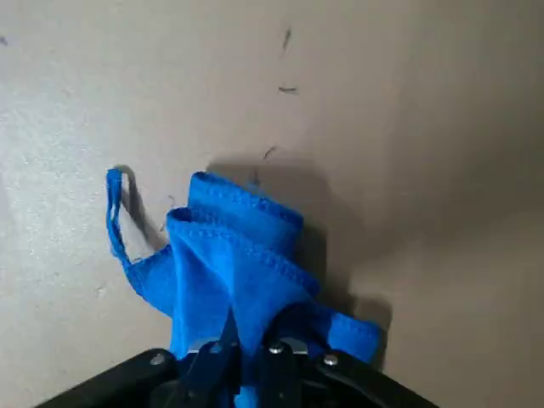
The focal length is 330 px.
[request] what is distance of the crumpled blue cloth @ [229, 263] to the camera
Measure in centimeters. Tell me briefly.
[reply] It's 13.2 cm away.
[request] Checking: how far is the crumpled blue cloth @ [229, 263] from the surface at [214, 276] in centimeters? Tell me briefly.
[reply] Around 1.6 cm, point to point.
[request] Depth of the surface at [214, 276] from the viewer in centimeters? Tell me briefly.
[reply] Approximately 14.4 cm.
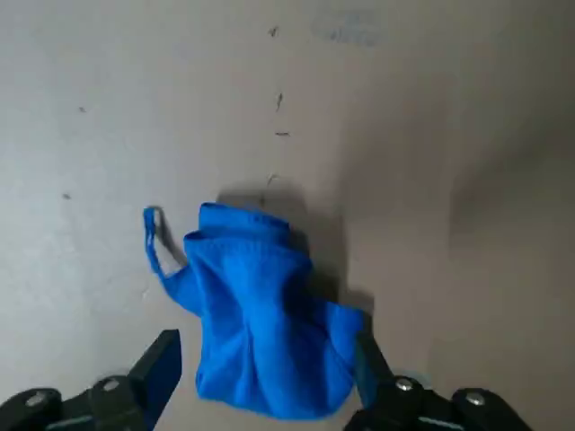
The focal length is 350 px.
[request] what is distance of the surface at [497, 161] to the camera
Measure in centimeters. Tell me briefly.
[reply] It's 21.1 cm away.
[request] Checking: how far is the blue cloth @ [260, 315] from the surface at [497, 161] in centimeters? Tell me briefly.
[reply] Around 17.0 cm, point to point.
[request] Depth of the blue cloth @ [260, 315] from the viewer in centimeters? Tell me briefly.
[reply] Approximately 20.2 cm.
